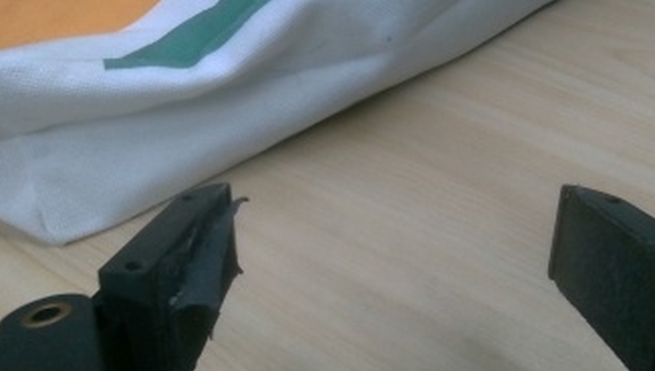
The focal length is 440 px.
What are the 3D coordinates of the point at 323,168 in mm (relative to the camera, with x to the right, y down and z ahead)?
(-1, -6, 158)

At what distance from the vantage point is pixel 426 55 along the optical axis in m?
0.169

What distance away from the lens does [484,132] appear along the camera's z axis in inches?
6.34

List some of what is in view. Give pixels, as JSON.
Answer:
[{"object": "bag", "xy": [228, 65]}]

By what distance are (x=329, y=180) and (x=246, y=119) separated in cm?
3.7

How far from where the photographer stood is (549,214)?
144 millimetres

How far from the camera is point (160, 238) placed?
75 millimetres

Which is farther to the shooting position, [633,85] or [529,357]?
[633,85]

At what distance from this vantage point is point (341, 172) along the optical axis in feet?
0.515

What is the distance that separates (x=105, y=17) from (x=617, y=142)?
22.7cm

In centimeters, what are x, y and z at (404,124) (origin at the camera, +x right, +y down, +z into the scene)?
(2.9, -2.4, 16.5)

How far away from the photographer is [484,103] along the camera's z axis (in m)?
0.168

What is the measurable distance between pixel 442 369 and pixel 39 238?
0.138m

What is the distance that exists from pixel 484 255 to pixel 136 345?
4.17 inches

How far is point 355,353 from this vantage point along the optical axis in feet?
0.421

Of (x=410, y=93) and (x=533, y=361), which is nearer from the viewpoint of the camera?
(x=533, y=361)

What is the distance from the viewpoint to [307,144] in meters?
0.165
